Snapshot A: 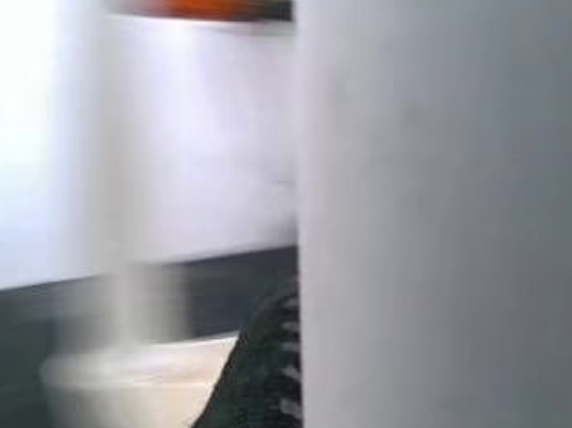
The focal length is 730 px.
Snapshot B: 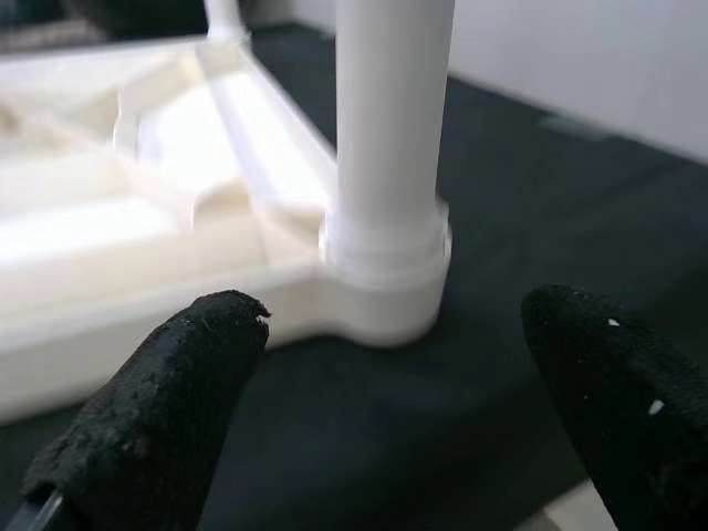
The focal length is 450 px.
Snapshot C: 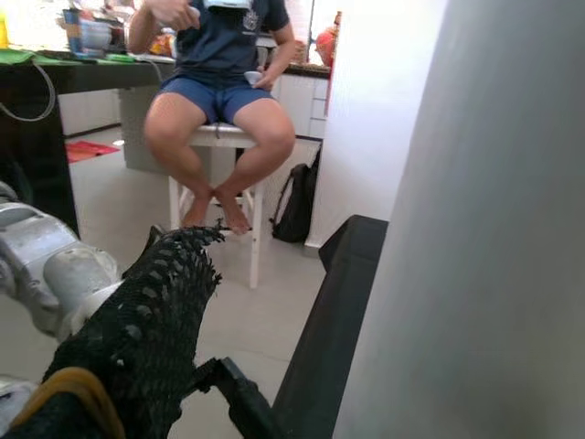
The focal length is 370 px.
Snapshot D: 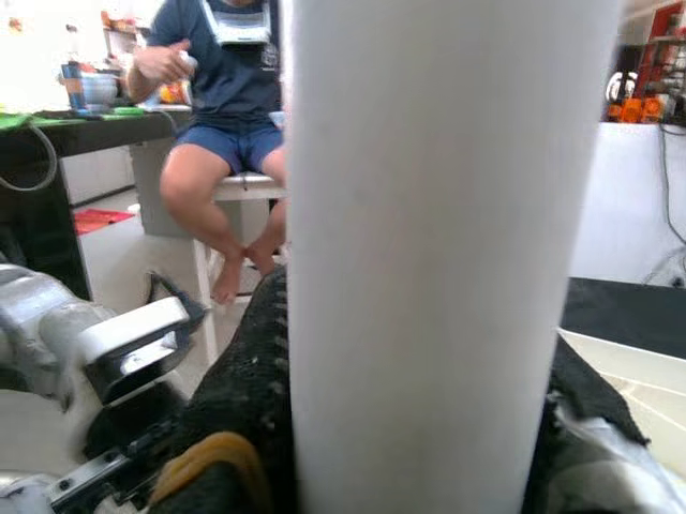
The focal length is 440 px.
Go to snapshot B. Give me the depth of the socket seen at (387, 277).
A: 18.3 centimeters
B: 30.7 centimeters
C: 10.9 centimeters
A: 18.3 centimeters
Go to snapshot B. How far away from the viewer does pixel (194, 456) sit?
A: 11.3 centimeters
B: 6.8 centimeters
B: 6.8 centimeters
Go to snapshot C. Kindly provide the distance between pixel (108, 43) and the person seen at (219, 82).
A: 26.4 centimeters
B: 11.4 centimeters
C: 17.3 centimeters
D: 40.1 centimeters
D: 40.1 centimeters
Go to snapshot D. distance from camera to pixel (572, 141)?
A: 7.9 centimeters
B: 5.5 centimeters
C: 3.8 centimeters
B: 5.5 centimeters
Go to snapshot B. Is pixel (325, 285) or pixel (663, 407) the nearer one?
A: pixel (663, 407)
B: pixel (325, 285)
A: pixel (663, 407)
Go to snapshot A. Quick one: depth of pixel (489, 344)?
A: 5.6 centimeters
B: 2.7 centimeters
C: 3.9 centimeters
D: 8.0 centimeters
A: 5.6 centimeters
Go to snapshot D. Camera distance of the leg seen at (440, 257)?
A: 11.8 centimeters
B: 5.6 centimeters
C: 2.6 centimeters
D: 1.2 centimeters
B: 5.6 centimeters
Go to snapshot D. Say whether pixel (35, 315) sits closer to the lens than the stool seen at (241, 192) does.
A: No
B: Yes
B: Yes
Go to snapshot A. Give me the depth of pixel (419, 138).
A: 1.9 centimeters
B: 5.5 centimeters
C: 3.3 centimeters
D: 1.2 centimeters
B: 5.5 centimeters
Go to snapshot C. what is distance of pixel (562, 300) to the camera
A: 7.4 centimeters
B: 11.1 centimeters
A: 7.4 centimeters
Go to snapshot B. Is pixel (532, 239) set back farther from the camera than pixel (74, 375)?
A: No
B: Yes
B: Yes
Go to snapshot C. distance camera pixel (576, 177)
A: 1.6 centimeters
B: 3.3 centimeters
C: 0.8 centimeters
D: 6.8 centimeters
D: 6.8 centimeters
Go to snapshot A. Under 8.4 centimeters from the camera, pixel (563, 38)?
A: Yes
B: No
A: Yes
